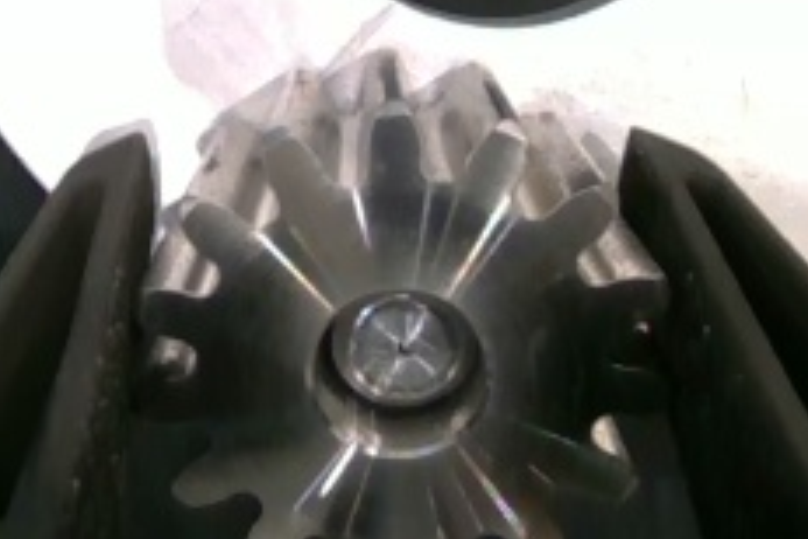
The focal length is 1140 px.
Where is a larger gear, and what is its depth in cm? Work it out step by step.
Position in the image: (407, 288)
Opposite edges: (150, 286), (639, 372)
Span in the image = √((639 - 150)² + (372 - 286)²) = 497 px
Physical span ≈ 4.5 cm
Depth = focal length · physical span / span in the image = 1140 · 4.5 / 497 = 10.3 cm
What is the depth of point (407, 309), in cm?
10.1
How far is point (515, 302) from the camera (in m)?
0.10
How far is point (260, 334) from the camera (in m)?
0.10
